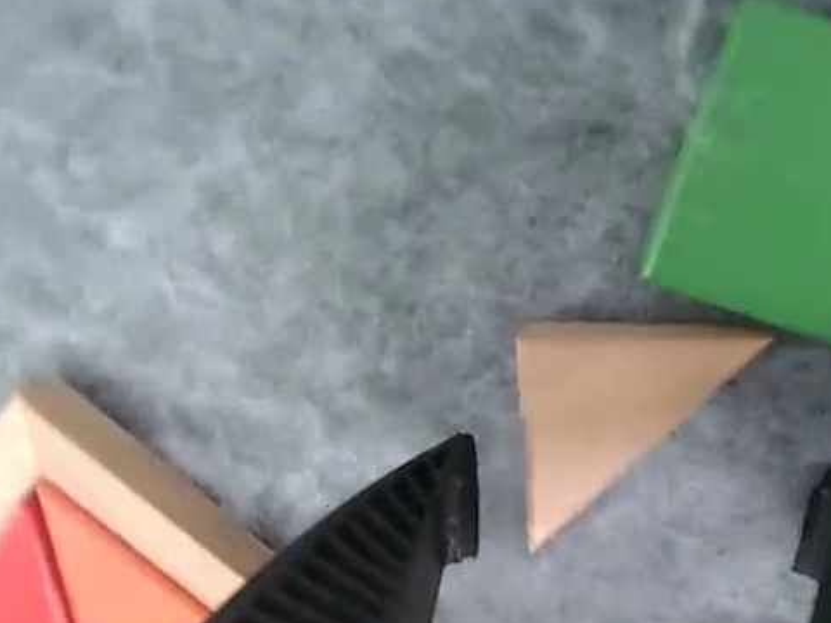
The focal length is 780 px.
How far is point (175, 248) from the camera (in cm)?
12.2
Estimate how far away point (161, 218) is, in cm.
12.1
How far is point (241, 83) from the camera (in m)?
0.11
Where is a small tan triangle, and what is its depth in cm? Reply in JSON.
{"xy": [605, 388], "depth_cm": 10.9}
